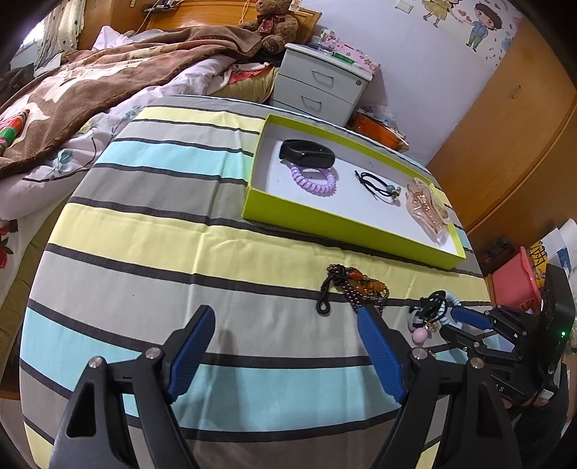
[request] How far is pixel (368, 275) from me, looking through this camera?
[reply] 19.1 cm
[request] Work out whether pixel (370, 197) or pixel (466, 237) is the more distant one.
[reply] pixel (466, 237)
[request] what is distance of pixel (427, 129) to the camera
[reply] 106.0 cm
[request] Tell me how much more distant pixel (361, 119) is than pixel (133, 101).
[reply] 69.6 cm
